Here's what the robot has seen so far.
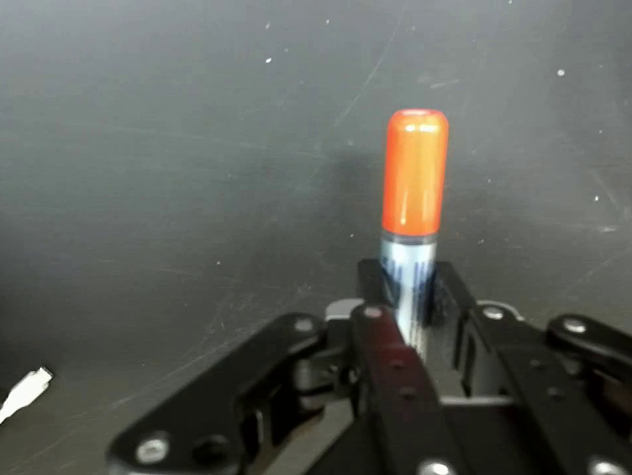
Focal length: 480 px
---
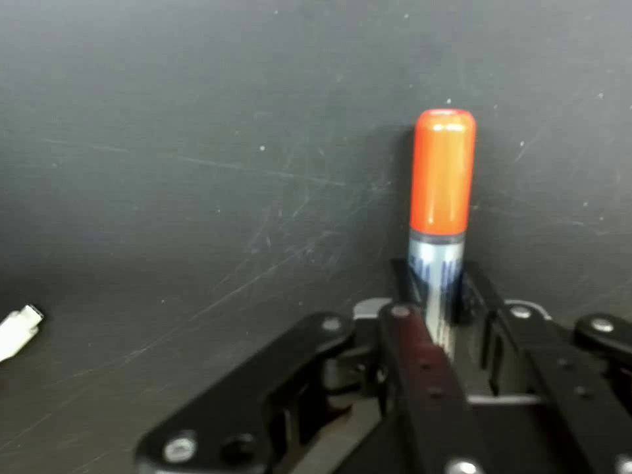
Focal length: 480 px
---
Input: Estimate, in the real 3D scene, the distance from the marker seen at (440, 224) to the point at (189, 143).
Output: roughly 0.090 meters
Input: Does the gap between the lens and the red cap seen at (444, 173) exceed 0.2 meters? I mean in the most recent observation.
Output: No.
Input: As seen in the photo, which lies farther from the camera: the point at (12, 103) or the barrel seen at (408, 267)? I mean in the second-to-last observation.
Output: The point at (12, 103), it's more distant.
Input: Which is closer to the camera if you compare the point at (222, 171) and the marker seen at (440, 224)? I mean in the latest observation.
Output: The marker seen at (440, 224) is closer to the camera.
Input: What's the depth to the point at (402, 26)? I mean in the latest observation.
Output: About 0.152 meters.
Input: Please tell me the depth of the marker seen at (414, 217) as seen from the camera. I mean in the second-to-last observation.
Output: The marker seen at (414, 217) sits about 0.150 meters away.
